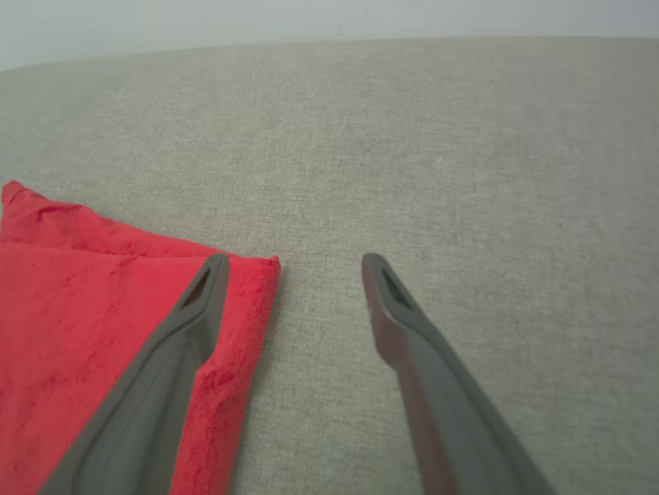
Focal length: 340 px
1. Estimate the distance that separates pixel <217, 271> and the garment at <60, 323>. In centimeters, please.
They're about 14.3cm apart.
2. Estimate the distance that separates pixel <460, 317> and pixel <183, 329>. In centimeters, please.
They're about 14.8cm apart.
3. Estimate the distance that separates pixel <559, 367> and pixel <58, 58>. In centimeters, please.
They're about 91.0cm apart.
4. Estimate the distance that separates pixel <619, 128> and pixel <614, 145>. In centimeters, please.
They're about 2.2cm apart.
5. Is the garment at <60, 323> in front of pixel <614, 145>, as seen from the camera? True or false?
True
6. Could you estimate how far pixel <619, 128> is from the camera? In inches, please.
Roughly 10.0in.
